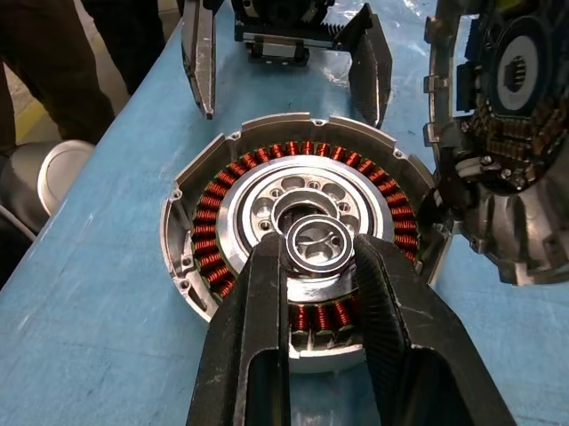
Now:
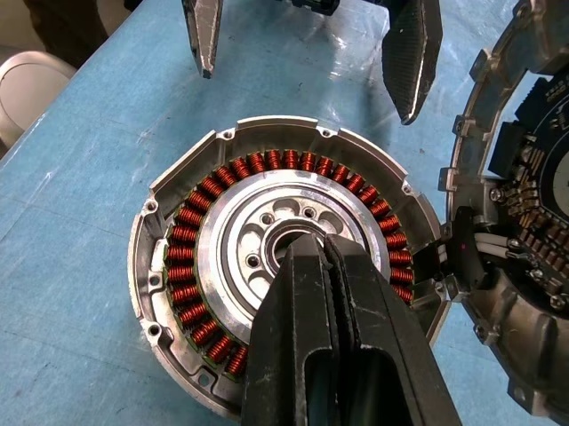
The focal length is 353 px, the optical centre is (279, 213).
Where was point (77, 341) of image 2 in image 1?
[133, 342]
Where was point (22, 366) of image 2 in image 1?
[90, 370]
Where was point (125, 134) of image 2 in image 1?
[149, 172]
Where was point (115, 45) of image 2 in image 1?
[130, 109]
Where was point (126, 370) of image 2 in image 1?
[179, 360]
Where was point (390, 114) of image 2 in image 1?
hidden
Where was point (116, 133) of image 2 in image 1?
[141, 173]
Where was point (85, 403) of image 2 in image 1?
[147, 393]
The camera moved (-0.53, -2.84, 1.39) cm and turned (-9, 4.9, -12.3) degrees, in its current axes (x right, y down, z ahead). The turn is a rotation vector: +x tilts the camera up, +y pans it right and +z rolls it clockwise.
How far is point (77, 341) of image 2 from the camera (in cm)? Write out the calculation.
In image 1: (133, 342)
Lens distortion: small
Corrected for the turn = (133, 342) rotated by (9, -4.9, 12.3) degrees = (84, 250)
Shift in y = 250 − 341 = -91 px
Pixels from centre = 250 − 213 = 37 px
Depth = (focal length × move down − pixels from centre × move ahead) / shift = (353 × (-2.84) − 37 × 1.39) / (-91) = (-1002.52 − 51.43) / (-91) = -1053.95 / (-91) = 11.6 cm
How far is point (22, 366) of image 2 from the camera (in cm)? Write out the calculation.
In image 1: (90, 370)
Lens distortion: small
Corrected for the turn = (90, 370) rotated by (9, -4.9, 12.3) degrees = (36, 268)
Shift in y = 268 − 366 = -98 px
Pixels from centre = 268 − 213 = 55 px
Depth = (focal length × move down − pixels from centre × move ahead) / shift = (353 × (-2.84) − 55 × 1.39) / (-98) = (-1002.52 − 76.45) / (-98) = -1078.97 / (-98) = 11.0 cm
